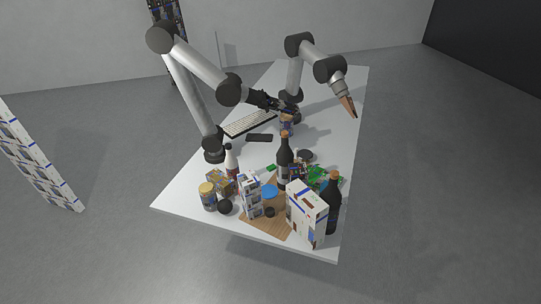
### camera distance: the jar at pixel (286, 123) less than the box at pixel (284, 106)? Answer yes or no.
no

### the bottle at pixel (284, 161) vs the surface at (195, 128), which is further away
the surface at (195, 128)

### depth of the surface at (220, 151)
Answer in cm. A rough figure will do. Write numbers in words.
one hundred thirty-seven centimetres

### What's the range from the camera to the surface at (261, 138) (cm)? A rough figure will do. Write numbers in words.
one hundred fifty-two centimetres

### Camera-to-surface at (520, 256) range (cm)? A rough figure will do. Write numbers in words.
one hundred sixty centimetres

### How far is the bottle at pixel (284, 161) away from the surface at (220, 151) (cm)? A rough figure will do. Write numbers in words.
forty-two centimetres

